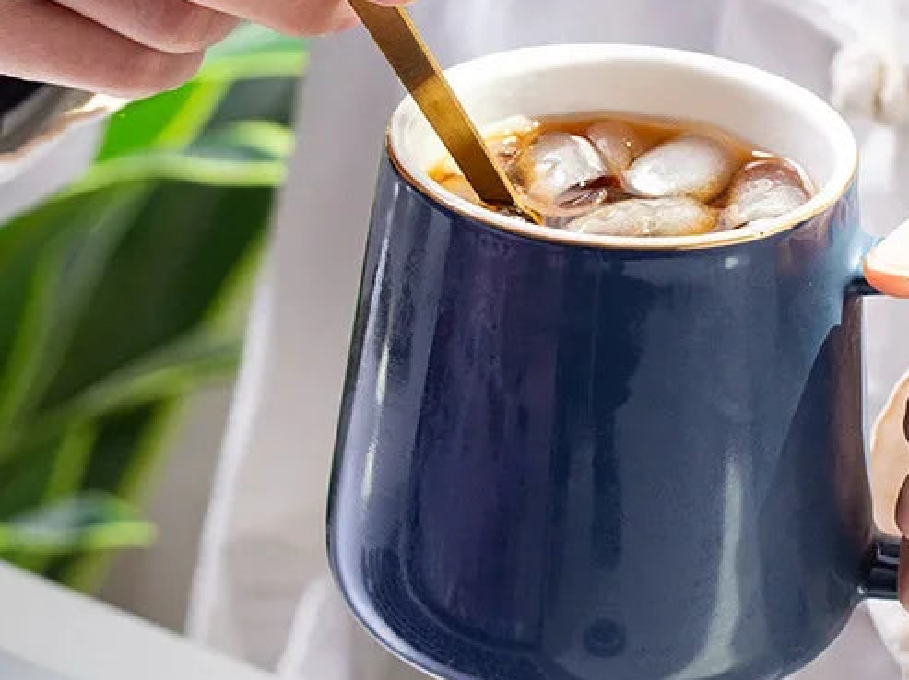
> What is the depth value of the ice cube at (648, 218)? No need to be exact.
approx. 52 centimeters
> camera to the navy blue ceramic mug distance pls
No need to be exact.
approx. 50 centimeters
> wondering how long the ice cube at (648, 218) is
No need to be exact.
approx. 3 centimeters
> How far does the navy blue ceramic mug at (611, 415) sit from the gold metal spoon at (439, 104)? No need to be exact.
approx. 7 centimeters
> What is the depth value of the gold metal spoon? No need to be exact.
approx. 52 centimeters
